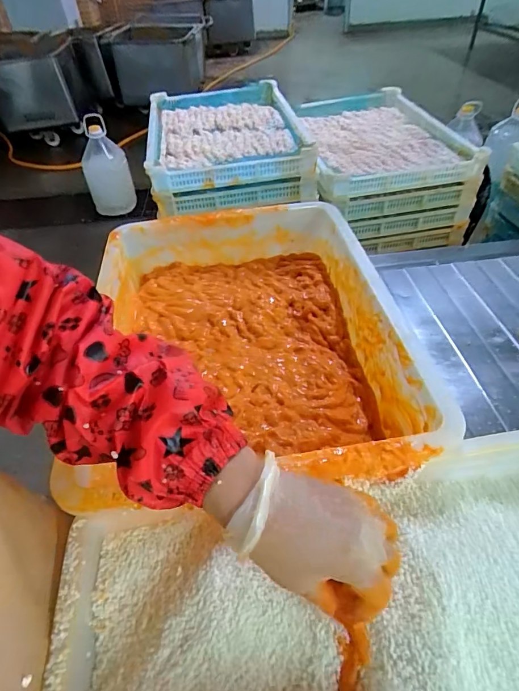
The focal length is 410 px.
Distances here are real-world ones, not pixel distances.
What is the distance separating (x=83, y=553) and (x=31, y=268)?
0.236 metres

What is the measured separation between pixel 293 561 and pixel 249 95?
1.364 meters

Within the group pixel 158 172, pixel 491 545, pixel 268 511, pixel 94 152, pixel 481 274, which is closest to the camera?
pixel 268 511

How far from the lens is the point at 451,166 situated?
3.248 ft

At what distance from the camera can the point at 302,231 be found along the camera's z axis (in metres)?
0.729

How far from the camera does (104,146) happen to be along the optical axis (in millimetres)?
2361

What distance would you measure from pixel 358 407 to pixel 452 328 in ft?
0.863

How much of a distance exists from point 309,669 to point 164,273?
1.927ft

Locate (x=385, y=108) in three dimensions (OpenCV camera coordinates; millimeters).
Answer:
(426, -802, 1391)

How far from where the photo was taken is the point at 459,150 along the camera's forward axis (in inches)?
43.40

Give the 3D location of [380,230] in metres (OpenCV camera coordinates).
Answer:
(0.314, -0.299, 1.071)

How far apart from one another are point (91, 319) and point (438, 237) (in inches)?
42.25

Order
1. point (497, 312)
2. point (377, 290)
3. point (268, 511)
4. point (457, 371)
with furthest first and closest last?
1. point (497, 312)
2. point (457, 371)
3. point (377, 290)
4. point (268, 511)

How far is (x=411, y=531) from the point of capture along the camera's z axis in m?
0.351

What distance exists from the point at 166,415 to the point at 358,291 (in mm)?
401

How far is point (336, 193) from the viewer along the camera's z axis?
0.979 meters

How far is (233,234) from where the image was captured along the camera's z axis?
731mm

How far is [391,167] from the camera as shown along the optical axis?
41.99 inches

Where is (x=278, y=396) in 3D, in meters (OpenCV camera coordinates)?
(0.025, 0.066, 0.533)

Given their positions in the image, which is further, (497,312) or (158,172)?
(158,172)

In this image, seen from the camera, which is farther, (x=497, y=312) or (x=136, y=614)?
(x=497, y=312)

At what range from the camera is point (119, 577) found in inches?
14.00

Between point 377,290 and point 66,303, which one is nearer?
point 66,303
